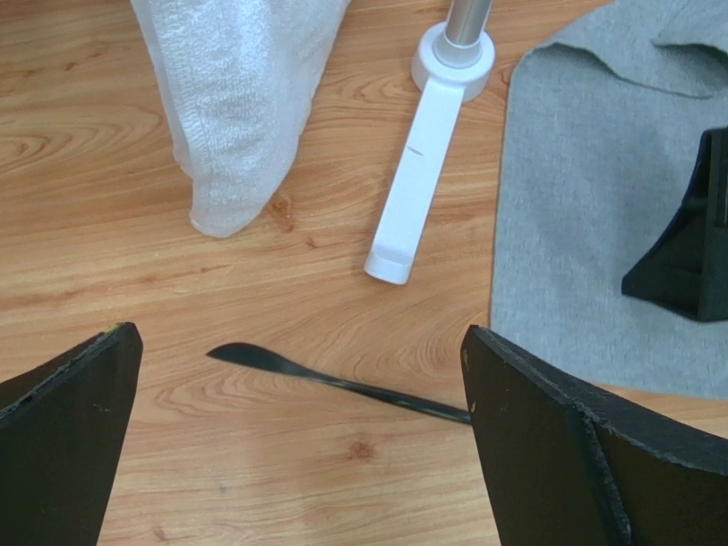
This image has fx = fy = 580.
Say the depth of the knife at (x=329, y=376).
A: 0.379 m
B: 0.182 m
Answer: A
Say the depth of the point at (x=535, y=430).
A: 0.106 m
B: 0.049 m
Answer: A
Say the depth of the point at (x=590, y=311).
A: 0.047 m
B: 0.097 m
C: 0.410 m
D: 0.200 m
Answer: C
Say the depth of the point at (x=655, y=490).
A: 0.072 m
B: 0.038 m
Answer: A
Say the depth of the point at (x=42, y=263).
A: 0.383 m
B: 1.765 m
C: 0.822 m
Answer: A
